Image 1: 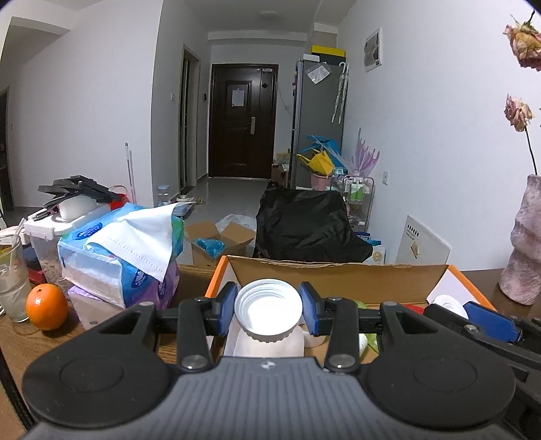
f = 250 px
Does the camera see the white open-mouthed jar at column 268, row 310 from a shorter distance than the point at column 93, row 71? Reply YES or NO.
YES.
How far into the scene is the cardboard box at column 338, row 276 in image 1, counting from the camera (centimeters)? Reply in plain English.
Close to 31 cm.
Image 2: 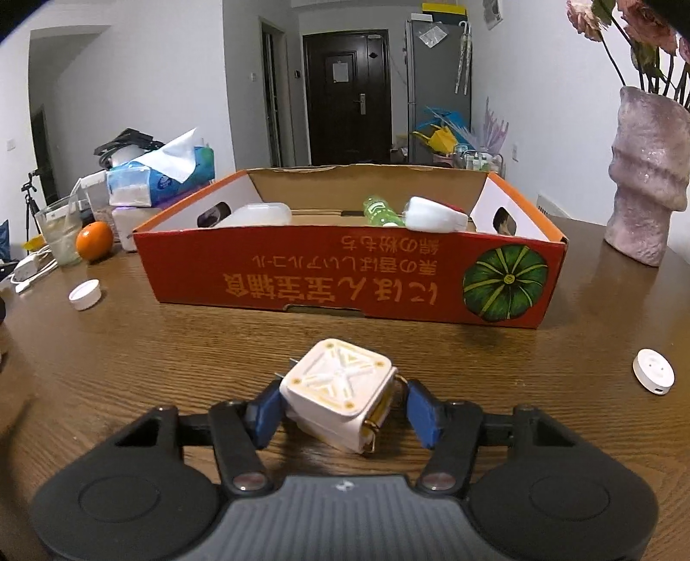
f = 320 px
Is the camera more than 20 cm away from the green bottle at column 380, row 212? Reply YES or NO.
YES.
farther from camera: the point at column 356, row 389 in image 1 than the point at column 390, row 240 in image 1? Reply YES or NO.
NO.
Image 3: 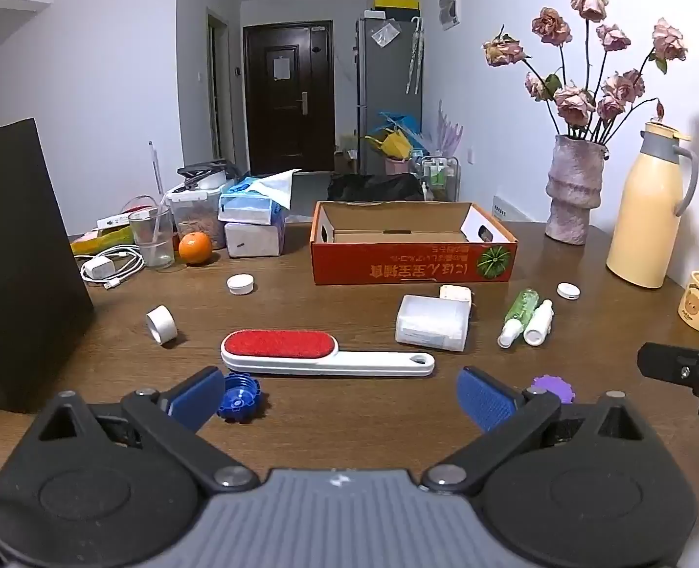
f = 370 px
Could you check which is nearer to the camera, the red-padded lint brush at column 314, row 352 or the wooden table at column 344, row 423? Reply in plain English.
The nearer one is the wooden table.
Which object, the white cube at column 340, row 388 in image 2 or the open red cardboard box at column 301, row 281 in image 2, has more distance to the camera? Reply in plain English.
Farther: the open red cardboard box
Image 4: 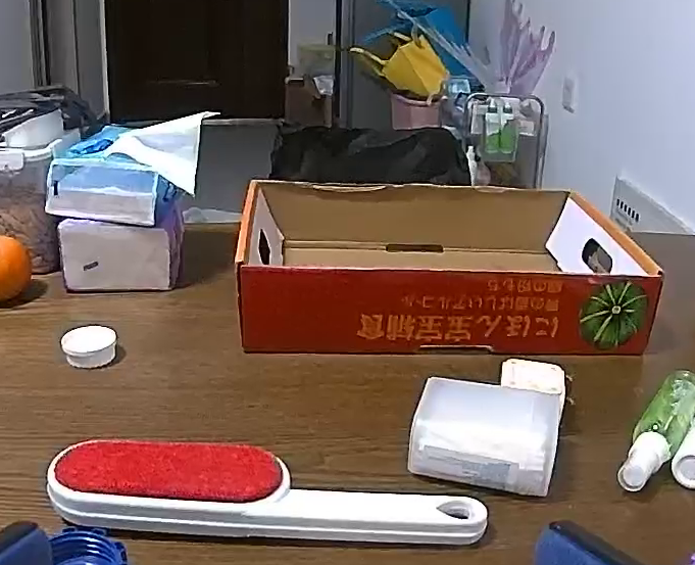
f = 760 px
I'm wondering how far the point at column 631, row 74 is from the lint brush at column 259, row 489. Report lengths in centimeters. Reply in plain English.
approx 160 cm
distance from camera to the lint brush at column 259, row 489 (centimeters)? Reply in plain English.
It's 37 cm away.
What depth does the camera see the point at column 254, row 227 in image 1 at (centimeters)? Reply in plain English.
Around 201 cm.
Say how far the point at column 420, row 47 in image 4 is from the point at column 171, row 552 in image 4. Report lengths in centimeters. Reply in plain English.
Best guess: 265 cm.
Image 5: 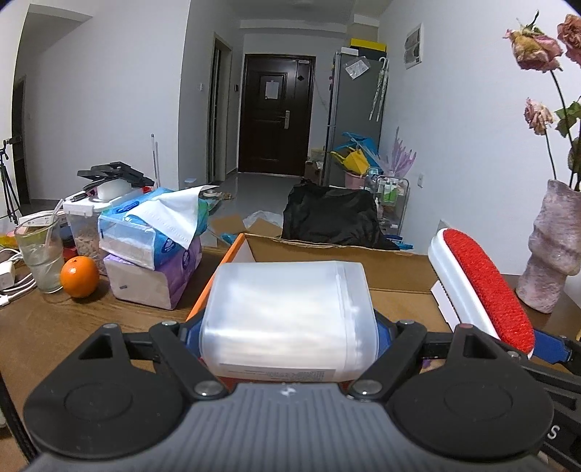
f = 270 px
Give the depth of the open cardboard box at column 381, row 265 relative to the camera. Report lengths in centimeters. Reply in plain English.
Approximately 38 cm.
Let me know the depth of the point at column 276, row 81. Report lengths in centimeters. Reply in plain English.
Estimated at 387 cm.
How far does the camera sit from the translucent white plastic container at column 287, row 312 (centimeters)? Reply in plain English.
It's 12 cm away.
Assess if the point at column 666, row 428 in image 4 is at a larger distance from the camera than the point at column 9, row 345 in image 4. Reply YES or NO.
NO.
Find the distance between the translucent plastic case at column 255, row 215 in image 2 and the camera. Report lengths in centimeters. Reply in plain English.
Approximately 30 cm.
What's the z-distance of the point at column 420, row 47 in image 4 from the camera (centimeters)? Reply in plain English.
The depth is 278 cm.
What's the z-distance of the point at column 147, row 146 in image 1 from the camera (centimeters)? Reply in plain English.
About 218 cm from the camera.
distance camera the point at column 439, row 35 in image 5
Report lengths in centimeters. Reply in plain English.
Around 112 cm.
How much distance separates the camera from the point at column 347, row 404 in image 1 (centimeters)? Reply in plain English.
4 cm.
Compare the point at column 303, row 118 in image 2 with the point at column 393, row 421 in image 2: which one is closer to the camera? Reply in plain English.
The point at column 393, row 421 in image 2, by the look of it.
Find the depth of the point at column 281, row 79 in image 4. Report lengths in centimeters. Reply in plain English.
About 482 cm from the camera.
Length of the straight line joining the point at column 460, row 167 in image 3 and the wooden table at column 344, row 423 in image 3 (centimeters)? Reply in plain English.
Close to 212 cm.
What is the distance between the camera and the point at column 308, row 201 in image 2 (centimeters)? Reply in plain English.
Depth: 41 cm.
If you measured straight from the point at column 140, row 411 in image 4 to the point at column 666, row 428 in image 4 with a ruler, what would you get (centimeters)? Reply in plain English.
Around 34 cm, point to point.
